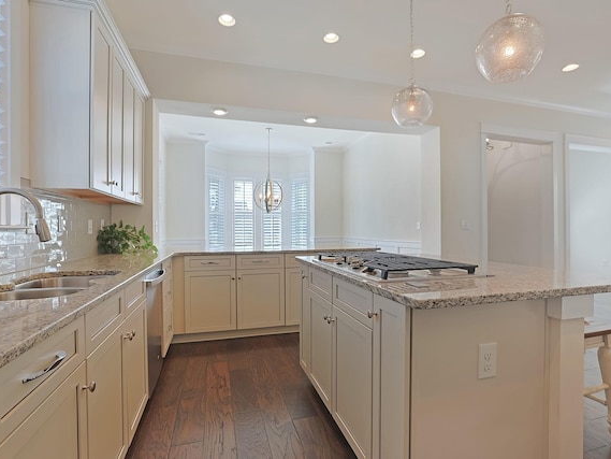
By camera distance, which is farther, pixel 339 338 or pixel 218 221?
pixel 218 221

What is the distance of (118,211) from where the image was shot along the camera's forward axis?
2.90 metres

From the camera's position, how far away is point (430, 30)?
2715mm

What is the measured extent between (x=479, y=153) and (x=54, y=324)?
4.38 meters

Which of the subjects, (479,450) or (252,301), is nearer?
(479,450)

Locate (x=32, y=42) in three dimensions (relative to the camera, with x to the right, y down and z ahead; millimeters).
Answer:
(-1464, -1003, 1672)

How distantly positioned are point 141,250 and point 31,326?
211 cm

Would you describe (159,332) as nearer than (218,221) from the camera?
Yes

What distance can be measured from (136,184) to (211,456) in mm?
2101

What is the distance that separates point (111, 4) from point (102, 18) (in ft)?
2.50

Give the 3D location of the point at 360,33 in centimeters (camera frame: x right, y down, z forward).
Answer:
(48, -171, 274)

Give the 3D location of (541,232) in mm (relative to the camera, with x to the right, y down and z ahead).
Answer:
(3341, 45, 4443)

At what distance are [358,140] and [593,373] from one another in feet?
15.6

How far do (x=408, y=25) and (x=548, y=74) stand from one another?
2087 millimetres

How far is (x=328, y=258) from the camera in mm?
2065

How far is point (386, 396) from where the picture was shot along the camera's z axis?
1.22 metres

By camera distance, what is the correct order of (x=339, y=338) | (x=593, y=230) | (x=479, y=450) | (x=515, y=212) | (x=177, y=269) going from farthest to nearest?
(x=593, y=230), (x=515, y=212), (x=177, y=269), (x=339, y=338), (x=479, y=450)

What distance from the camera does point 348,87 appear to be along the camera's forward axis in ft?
11.3

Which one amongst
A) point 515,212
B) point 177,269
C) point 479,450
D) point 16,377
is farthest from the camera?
point 515,212

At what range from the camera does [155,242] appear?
3193 mm

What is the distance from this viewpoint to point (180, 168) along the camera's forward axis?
229 inches

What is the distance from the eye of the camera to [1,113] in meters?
1.45

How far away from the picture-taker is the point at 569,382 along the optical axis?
1.27 m
